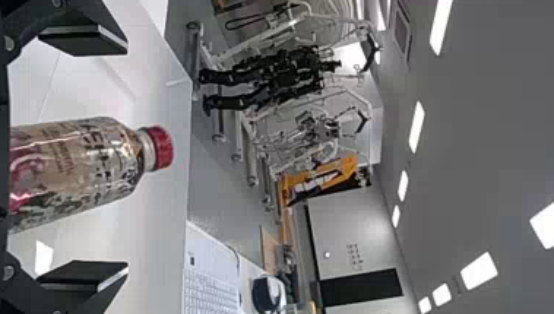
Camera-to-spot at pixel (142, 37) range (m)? 0.384
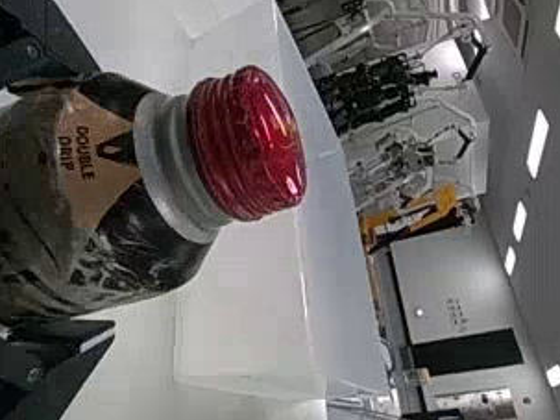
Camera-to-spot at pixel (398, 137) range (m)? 4.311
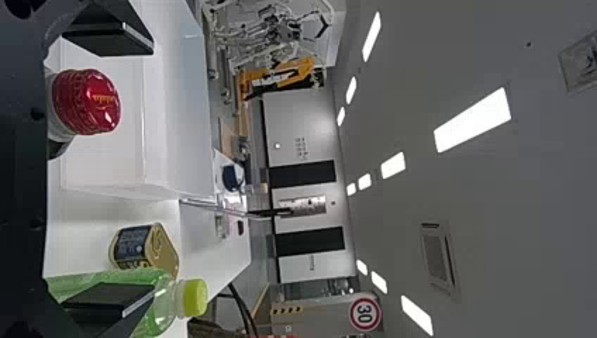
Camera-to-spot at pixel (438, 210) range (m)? 3.454
